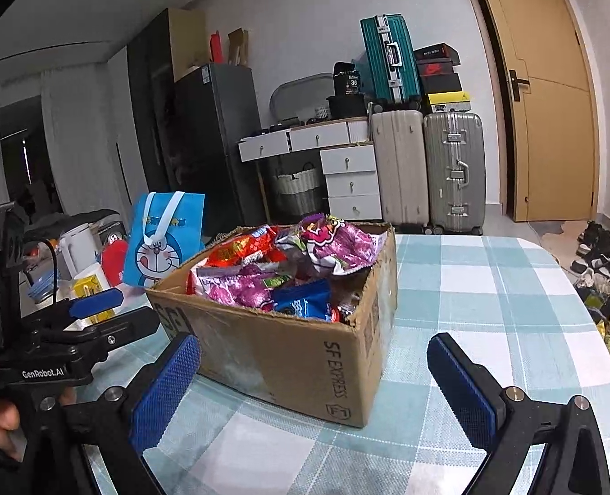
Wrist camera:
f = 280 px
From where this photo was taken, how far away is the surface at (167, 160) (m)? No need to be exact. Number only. 3.2
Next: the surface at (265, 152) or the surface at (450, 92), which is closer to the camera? surface at (450, 92)
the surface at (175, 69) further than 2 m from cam yes
